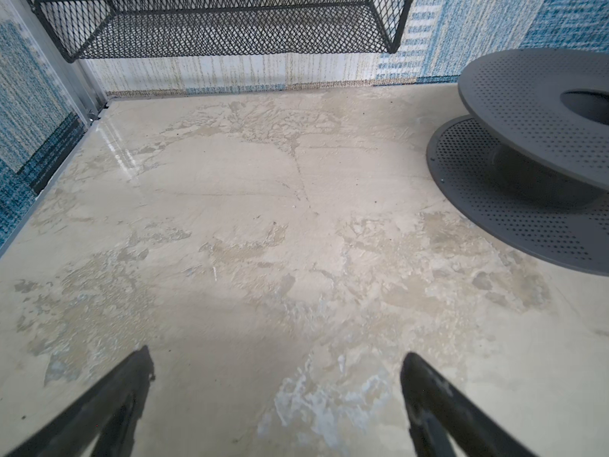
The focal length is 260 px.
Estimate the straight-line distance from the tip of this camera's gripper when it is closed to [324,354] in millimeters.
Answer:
78

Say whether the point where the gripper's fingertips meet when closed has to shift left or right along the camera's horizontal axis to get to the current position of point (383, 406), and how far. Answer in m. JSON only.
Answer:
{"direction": "right", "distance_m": 0.055}

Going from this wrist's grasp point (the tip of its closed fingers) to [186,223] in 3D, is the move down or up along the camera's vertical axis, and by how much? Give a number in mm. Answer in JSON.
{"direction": "up", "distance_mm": 53}

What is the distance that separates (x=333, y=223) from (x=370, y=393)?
0.383ft

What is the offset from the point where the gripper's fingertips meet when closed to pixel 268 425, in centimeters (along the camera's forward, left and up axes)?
(4.7, 0.9, -5.3)

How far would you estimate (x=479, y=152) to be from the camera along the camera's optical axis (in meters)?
0.284

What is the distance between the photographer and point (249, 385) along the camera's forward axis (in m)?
0.152

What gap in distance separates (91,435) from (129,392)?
0.017 m

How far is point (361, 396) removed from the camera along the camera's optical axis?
15.4 centimetres

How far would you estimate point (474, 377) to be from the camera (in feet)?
0.540

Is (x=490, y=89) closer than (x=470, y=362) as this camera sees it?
No

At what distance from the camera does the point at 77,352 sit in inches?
6.03

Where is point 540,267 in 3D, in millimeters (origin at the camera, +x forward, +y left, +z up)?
(212, -172, -26)

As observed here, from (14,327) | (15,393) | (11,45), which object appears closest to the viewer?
(15,393)

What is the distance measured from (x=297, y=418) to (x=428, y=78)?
1.499 feet

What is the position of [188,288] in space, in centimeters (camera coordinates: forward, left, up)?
(18.3, 8.7, -4.2)

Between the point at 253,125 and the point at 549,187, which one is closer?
the point at 549,187

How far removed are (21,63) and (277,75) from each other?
12.74 inches

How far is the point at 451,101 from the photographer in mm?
350

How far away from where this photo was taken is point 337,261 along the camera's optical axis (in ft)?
0.668

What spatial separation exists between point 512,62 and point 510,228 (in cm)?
15.1

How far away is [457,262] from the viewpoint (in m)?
0.210

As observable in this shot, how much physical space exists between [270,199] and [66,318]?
17.6 centimetres

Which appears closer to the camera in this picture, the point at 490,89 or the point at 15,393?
the point at 15,393

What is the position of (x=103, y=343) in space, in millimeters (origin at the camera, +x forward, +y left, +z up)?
(158, 134, -72)

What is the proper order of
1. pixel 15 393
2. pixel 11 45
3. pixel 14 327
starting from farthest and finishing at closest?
1. pixel 11 45
2. pixel 14 327
3. pixel 15 393

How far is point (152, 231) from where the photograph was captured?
21.0 cm
